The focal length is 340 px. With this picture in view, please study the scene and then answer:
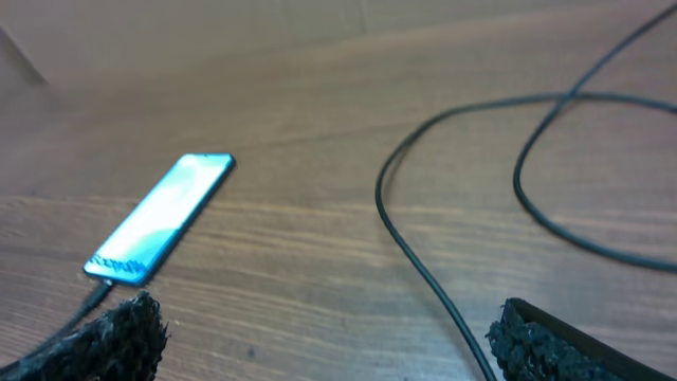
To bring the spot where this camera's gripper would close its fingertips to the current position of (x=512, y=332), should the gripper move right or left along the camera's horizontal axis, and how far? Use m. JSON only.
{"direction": "right", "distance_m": 0.047}

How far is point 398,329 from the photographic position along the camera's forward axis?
0.661ft

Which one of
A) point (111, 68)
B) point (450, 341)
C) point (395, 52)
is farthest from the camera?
point (111, 68)

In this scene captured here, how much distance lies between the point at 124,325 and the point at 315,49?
54.7 centimetres

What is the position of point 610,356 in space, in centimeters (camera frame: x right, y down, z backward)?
(5.1, 3.1, -6.3)

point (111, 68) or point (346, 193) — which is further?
point (111, 68)

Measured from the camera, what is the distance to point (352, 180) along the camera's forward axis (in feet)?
1.004

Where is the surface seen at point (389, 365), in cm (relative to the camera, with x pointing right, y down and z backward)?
(3.0, 9.8, -18.9)

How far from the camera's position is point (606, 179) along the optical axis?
0.791 ft

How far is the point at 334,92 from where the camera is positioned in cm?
43.5

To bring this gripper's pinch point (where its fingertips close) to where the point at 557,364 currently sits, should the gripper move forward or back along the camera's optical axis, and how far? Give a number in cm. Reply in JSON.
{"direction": "back", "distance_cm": 2.2}

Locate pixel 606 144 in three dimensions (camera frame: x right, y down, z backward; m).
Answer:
(0.211, -0.034, -0.264)

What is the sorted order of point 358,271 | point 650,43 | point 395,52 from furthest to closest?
point 395,52, point 650,43, point 358,271

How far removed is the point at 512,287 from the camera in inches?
8.00

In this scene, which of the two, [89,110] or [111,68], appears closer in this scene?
[89,110]

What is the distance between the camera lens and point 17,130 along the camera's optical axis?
637 millimetres

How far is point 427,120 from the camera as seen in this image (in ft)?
1.124

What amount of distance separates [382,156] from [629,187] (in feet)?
0.600

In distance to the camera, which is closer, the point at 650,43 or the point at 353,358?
the point at 353,358

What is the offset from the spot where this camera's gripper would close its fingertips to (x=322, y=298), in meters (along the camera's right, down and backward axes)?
(-0.009, 0.039, -0.134)

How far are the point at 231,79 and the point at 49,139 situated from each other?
321 mm

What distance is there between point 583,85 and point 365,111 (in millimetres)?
212

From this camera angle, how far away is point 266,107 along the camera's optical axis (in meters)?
0.452

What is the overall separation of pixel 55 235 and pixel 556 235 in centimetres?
46.0

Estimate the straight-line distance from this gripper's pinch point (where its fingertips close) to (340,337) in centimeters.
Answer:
12.5

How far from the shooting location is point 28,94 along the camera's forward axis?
2.668 ft

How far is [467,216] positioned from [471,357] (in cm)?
9.9
